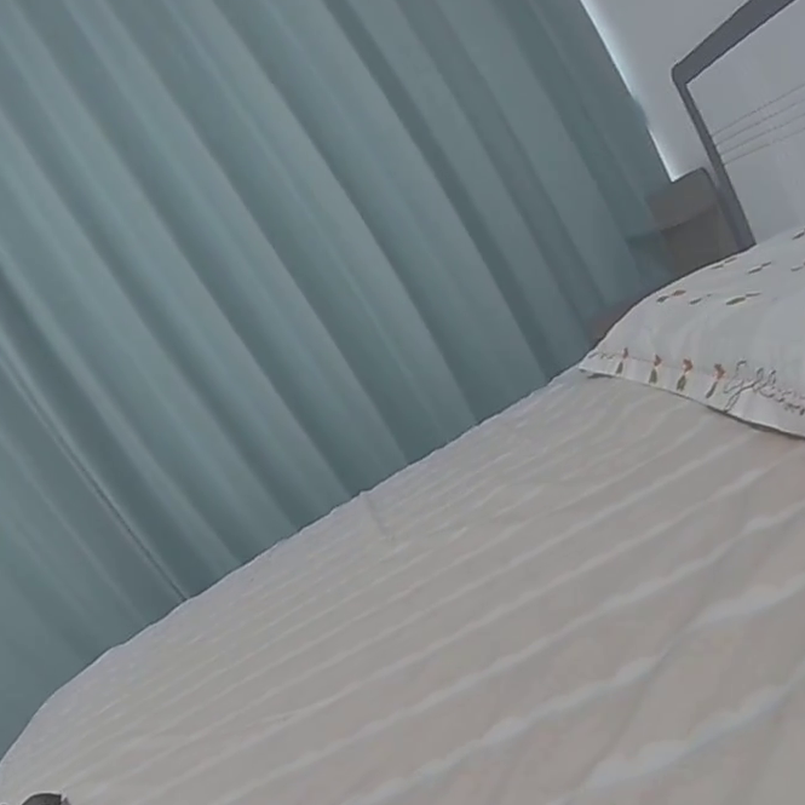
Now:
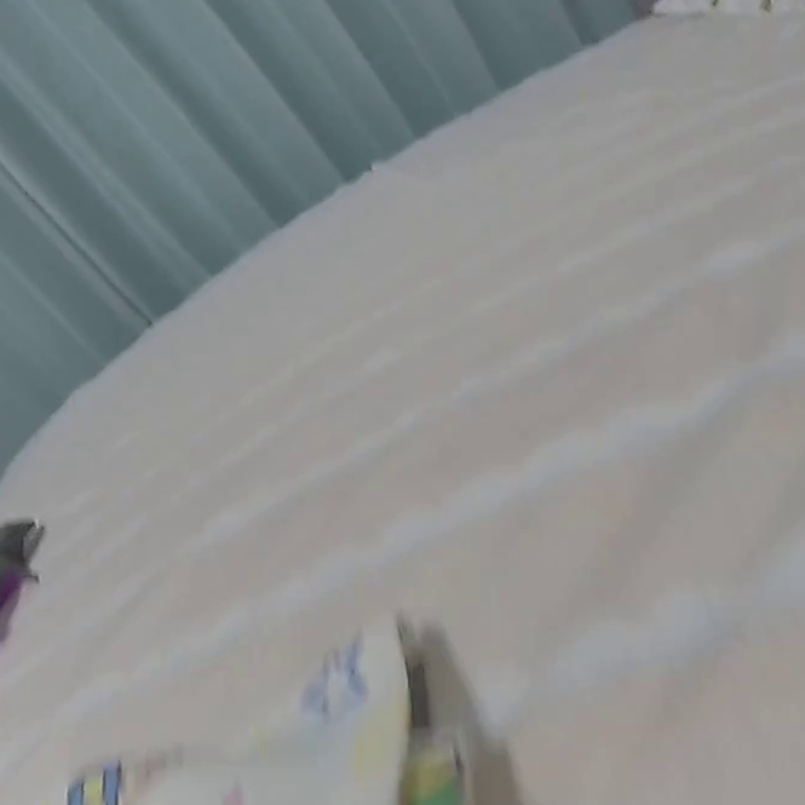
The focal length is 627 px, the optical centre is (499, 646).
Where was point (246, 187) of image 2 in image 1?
[256, 476]
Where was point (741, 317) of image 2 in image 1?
[486, 792]
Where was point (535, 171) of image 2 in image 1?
[443, 569]
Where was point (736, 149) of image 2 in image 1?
[555, 593]
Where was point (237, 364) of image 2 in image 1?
[224, 704]
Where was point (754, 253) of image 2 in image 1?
[516, 728]
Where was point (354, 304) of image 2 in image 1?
[305, 680]
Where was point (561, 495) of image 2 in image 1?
out of view
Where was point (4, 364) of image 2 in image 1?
[40, 608]
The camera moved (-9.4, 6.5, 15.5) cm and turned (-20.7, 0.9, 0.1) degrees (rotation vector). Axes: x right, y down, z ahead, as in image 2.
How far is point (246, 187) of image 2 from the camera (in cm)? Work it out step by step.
Match in image 1: (256, 476)
Lens distortion: too large to triangulate
Depth by eye ≈ 110.7 cm
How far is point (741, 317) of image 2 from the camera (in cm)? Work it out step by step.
Match in image 1: (486, 792)
Lens distortion: too large to triangulate
Depth by eye ≈ 18.8 cm
